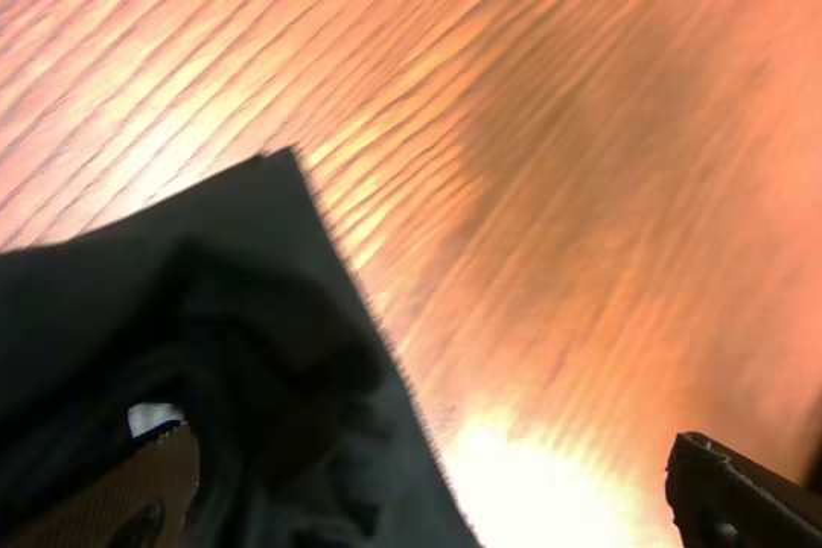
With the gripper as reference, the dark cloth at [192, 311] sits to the left.
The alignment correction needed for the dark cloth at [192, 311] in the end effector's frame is 0.10 metres to the left and 0.03 metres down.
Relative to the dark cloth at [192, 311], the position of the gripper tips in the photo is lower.
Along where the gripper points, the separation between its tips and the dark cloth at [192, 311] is 0.10 metres.
